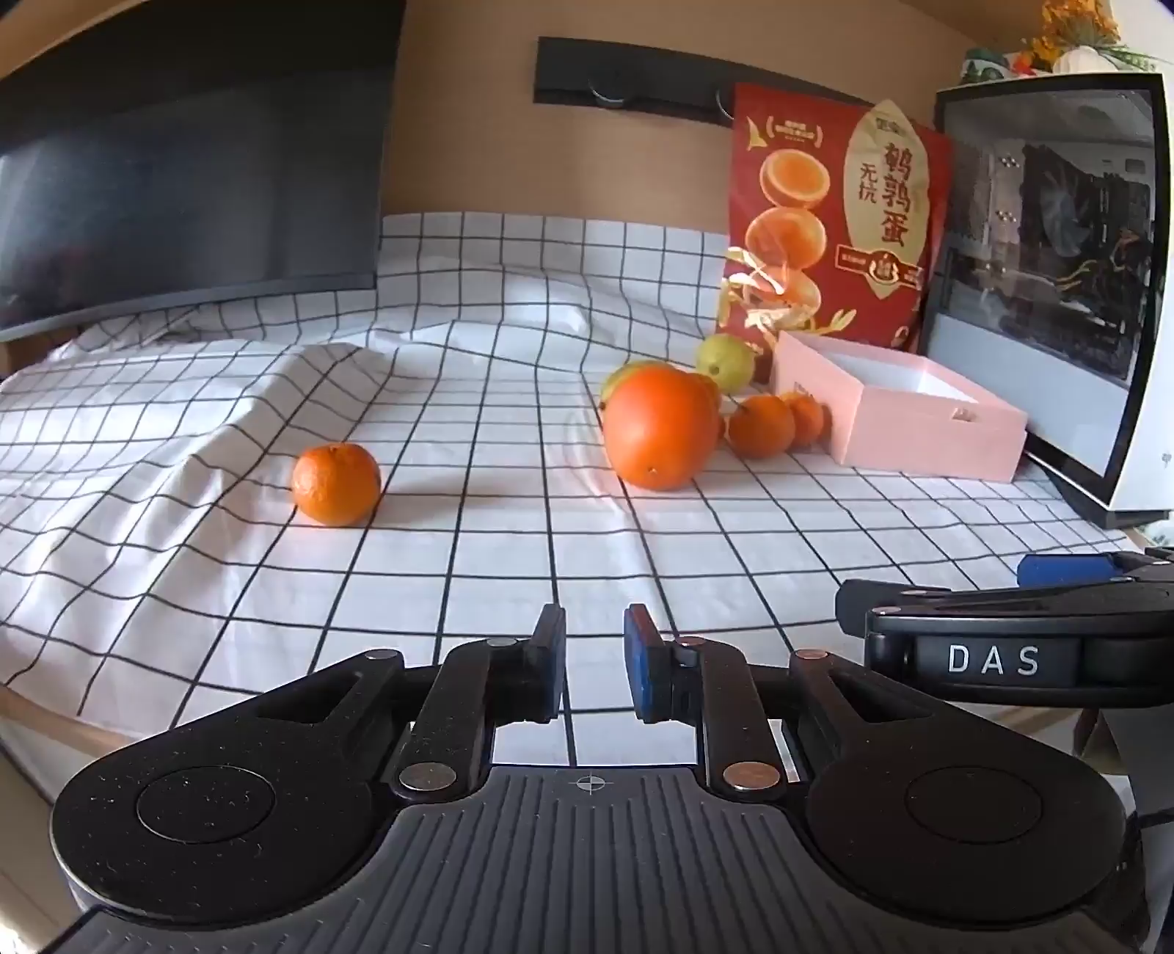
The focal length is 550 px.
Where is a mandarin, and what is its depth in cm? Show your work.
Position in the image: (760, 428)
Opposite edges: (760, 394), (760, 458)
Apparent size = 458 - 394 = 64 px
Real size ~ 4.6 cm
Depth = focal length * real size / apparent size = 550 * 4.6 / 64 = 39.5 cm
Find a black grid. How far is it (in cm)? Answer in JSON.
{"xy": [165, 584], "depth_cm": 19.6}
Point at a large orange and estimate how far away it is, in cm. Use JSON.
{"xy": [336, 485], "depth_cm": 25.3}
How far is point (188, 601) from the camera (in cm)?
19.7
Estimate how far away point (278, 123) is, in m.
0.39
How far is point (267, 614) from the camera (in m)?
0.20
